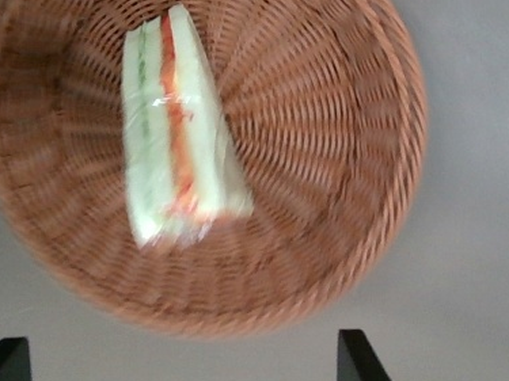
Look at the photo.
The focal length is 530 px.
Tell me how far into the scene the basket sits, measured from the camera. 14.5 inches
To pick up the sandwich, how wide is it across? 2.2 inches
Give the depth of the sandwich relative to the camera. 11.3 inches
